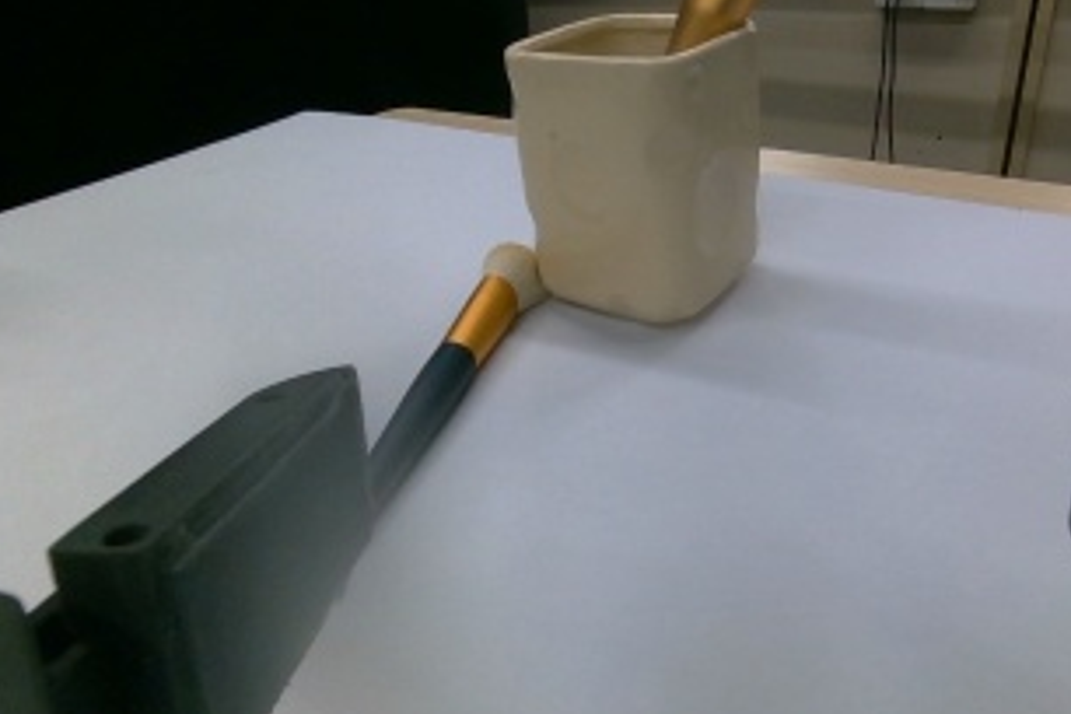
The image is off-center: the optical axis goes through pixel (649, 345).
Could you estimate the x, y, z coordinates of the cup relative to the camera? I'd like them in cm, and the axes are x right, y down, z forward.
-0.4, -7.9, 26.4
